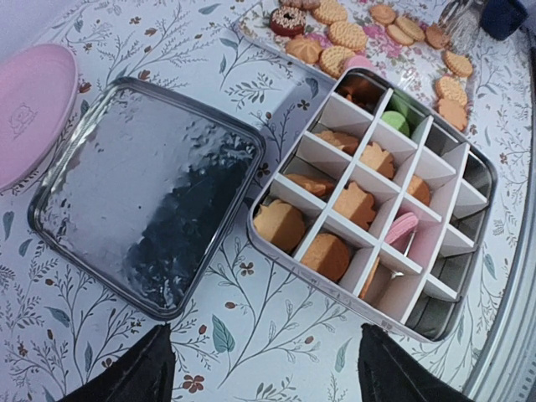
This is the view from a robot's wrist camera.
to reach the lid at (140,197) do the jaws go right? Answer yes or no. No.
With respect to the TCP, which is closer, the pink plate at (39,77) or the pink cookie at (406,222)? The pink cookie.
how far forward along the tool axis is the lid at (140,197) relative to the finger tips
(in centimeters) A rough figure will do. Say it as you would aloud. Fifteen centimetres.
